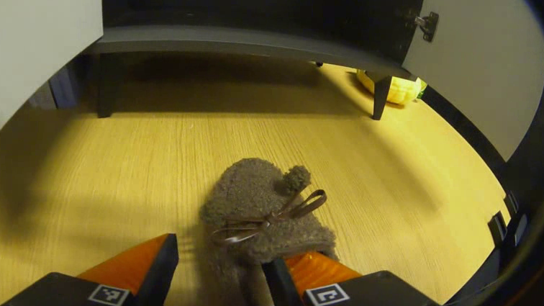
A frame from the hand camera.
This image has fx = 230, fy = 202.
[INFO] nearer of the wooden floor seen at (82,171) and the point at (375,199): The wooden floor seen at (82,171)
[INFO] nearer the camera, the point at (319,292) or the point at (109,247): The point at (319,292)
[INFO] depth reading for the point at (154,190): 20.2 centimeters
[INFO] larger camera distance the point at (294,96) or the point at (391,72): The point at (294,96)
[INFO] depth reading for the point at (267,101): 36.9 centimeters
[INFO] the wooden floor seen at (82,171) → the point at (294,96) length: 35.7 centimeters
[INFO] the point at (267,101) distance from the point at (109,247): 32.1 centimeters
